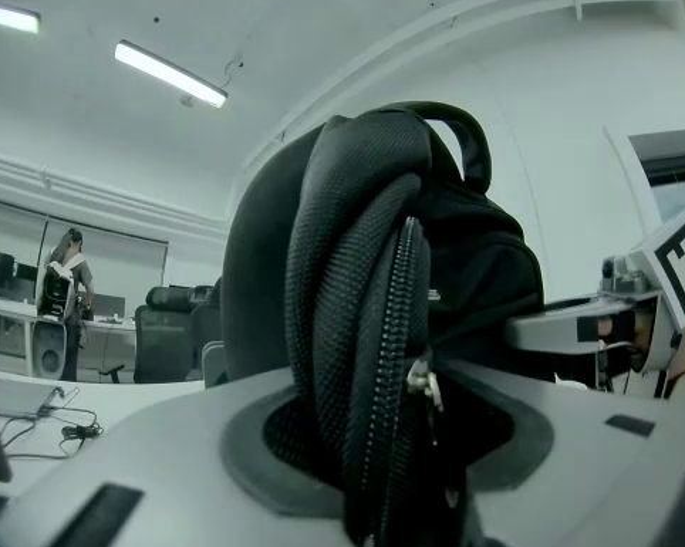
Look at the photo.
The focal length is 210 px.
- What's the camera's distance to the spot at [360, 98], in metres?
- 1.728 m
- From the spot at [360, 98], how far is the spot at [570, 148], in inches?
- 73.6 in
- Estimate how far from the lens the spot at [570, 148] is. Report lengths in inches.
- 23.2 in
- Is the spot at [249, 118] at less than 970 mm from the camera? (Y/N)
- N
